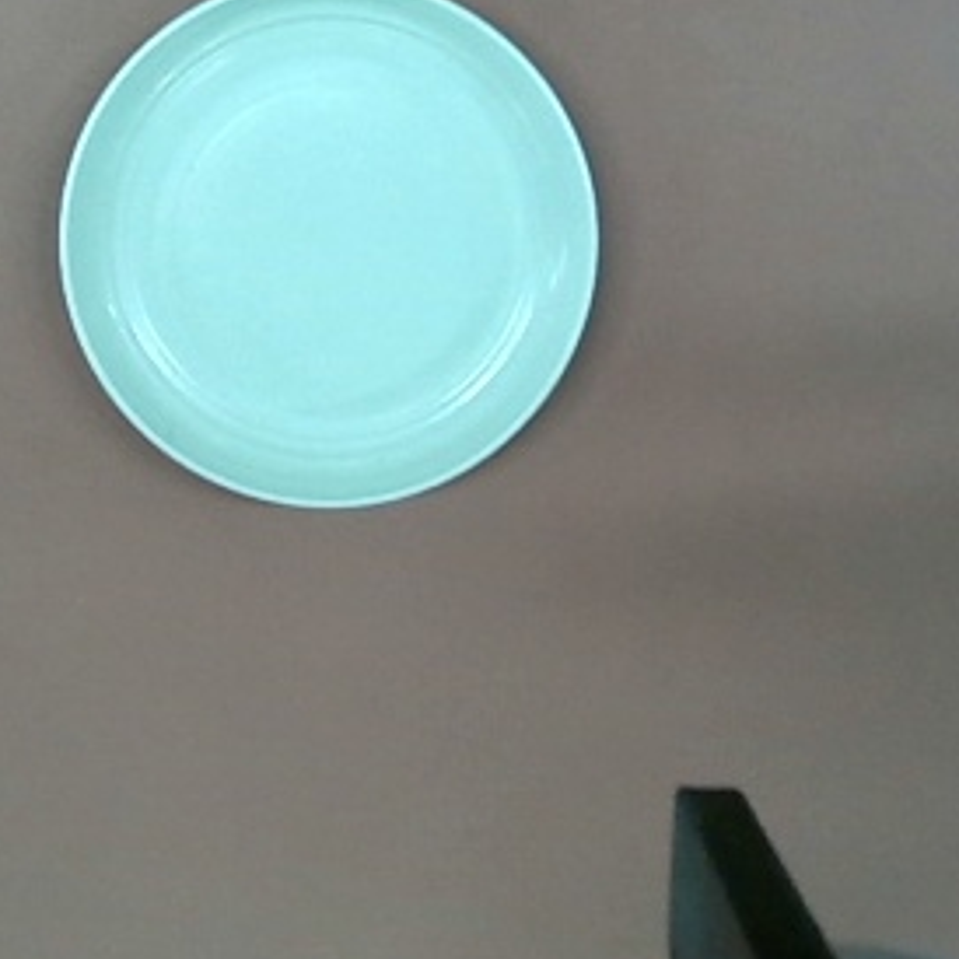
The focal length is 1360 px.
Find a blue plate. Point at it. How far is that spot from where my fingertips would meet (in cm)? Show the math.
Where the fingertips would meet: at (287, 817), depth: about 16.4 cm
Blue plate: at (334, 232), depth: about 52.1 cm
Forward = object depth - fingertip depth = 52.1 - 16.4 = 35.7 cm
Right of the fingertips: about -0.5 cm
Down from the fingertips: about -9.5 cm
Total distance = sqrt(forward^2 + right^2 + down^2) = sqrt(35.7^2 + (-0.5)^2 + (-9.5)^2) = 36.9 cm
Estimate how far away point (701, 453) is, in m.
0.539
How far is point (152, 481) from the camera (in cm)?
54.0
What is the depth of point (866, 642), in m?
0.552
